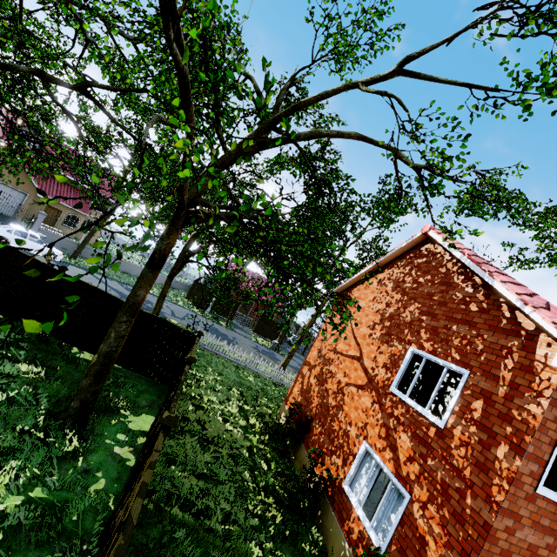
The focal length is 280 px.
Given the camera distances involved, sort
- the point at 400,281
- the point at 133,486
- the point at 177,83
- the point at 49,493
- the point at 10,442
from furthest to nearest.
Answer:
the point at 400,281, the point at 177,83, the point at 10,442, the point at 49,493, the point at 133,486

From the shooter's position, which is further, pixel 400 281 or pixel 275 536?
pixel 400 281

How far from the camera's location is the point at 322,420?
10.3 m

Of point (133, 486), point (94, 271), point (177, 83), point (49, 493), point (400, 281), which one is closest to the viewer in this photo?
point (94, 271)

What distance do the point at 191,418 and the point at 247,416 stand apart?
128 inches

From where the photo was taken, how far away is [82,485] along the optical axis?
582 cm

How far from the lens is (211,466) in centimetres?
811

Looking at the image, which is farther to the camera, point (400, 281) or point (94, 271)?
point (400, 281)

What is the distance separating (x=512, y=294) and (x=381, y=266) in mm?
6108

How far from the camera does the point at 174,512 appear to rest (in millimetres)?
6191

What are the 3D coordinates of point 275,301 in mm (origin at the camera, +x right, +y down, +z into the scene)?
(-80, 606, 7312)

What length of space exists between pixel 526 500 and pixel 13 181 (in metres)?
36.1

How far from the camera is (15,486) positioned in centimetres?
500

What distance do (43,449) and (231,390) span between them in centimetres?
888

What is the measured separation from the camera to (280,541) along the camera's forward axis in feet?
22.5

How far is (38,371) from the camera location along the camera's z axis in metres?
8.33

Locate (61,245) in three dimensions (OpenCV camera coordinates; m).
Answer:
(-19.76, -2.97, 25.34)

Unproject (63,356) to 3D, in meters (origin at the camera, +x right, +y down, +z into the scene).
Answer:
(-7.59, 2.76, 9.86)

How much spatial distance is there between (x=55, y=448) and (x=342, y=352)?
9.27 meters

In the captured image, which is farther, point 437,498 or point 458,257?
point 458,257

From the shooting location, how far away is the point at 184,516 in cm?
609

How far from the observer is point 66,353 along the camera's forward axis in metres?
10.4

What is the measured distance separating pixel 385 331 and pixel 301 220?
195 inches
